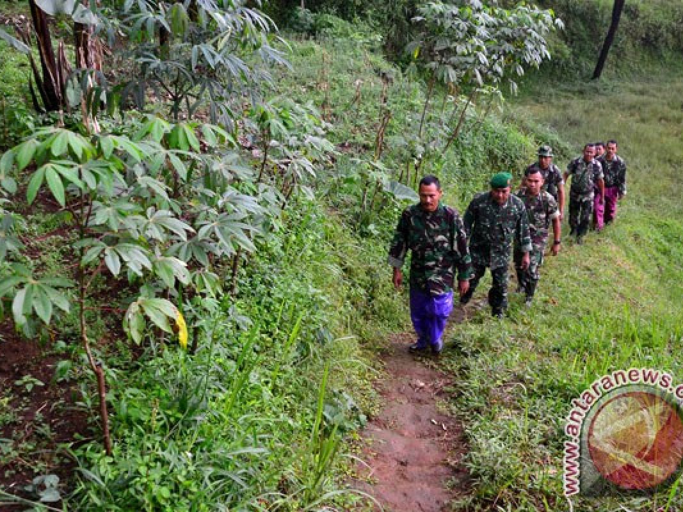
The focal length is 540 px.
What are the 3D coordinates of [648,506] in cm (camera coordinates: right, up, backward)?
(177, -145, -316)

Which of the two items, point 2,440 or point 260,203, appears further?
point 260,203

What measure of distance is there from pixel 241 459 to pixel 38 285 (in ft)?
5.07

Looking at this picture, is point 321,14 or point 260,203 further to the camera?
point 321,14

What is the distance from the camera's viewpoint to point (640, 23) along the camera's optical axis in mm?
22528

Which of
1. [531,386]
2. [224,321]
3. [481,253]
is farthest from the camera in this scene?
[481,253]

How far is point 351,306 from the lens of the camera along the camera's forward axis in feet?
17.4

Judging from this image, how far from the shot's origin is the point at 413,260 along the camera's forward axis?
5.07 metres

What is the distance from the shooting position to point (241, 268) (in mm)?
4367

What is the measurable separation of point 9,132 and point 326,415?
3.84 meters

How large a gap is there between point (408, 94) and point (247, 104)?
19.5 ft

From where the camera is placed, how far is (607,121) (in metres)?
16.8

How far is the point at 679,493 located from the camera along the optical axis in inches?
126

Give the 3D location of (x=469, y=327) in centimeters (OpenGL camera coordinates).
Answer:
(128, -71, -541)

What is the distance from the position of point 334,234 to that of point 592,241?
5261 mm

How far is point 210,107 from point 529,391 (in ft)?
10.3

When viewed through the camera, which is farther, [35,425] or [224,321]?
[224,321]

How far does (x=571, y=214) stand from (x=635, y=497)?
21.1ft

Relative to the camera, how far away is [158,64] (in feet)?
9.89

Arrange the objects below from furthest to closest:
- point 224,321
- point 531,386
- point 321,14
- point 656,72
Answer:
point 656,72
point 321,14
point 531,386
point 224,321

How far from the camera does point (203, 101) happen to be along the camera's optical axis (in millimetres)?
3340

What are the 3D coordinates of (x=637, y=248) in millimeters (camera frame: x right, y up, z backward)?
(5111, 138, -9432)

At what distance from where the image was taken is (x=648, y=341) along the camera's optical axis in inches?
193
